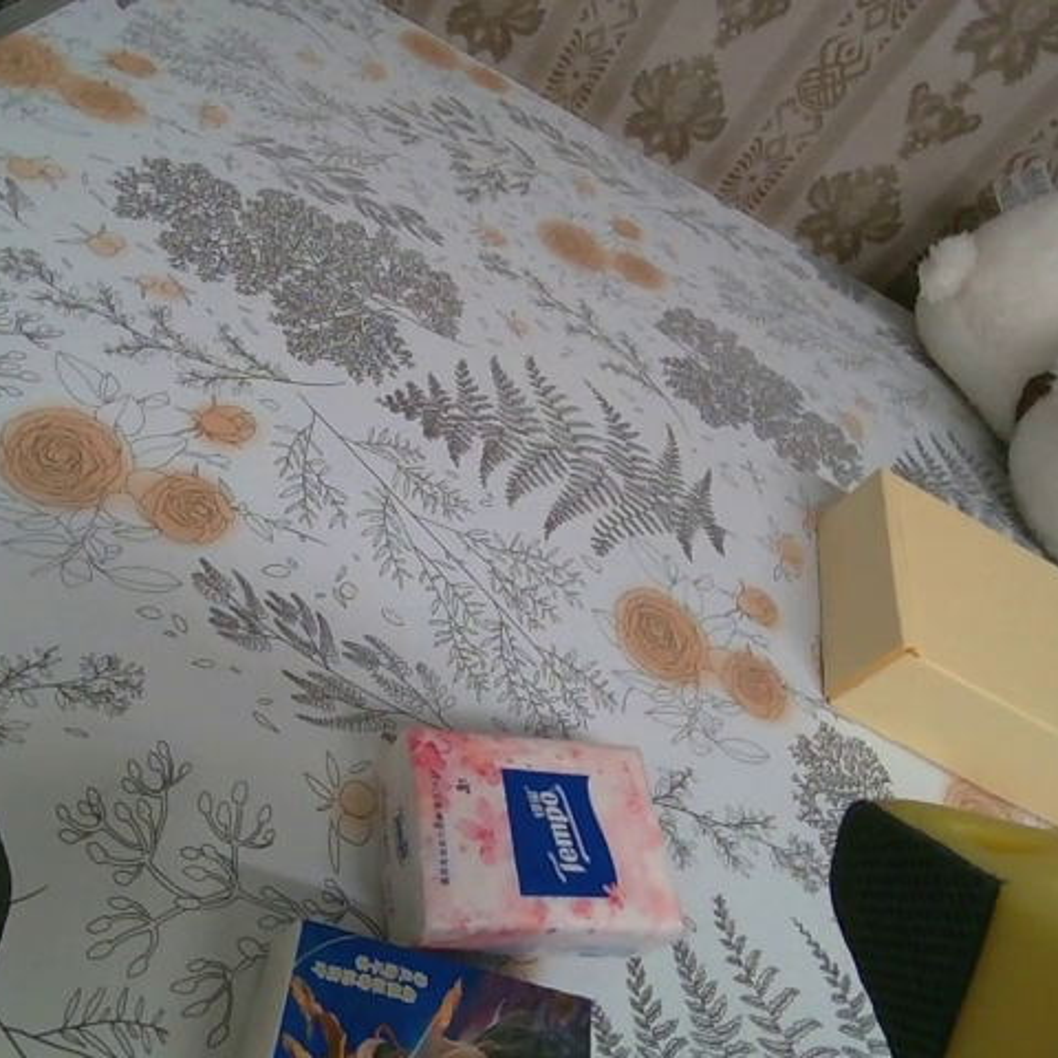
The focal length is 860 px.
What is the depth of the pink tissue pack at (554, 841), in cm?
23.6
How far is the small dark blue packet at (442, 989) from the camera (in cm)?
20.0
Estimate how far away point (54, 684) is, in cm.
22.4
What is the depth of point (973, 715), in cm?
31.0
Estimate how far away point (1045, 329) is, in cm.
45.7
